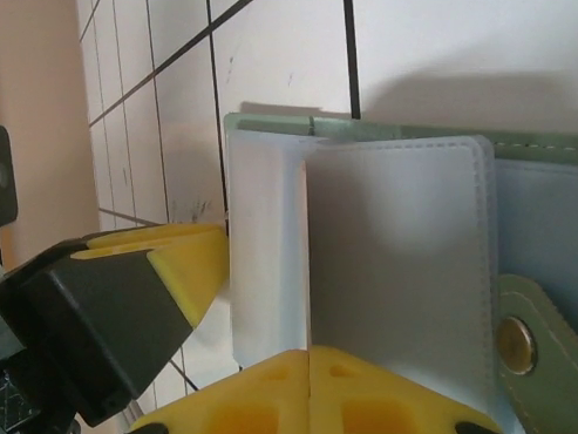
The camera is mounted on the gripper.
**Say how far pixel column 202, row 229 is from the raised sleeve leaves at column 394, row 257.**
~5.1 in

**Estimate the distance from the camera to the raised sleeve leaves at column 394, row 257.**
~3.9 in

**Which of pixel column 6, row 78 and pixel column 224, row 170 is at the greater distance from the camera?**
Pixel column 6, row 78

**Determine the additional camera distance of pixel column 237, row 235 over pixel column 381, row 420.**
~4.1 in

**What's the depth of pixel column 202, row 229 in this frame?**
~8.4 in

**Need depth of pixel column 394, row 188 from the camera.**
~3.8 in

**i need the depth for pixel column 253, row 181**
~6.3 in

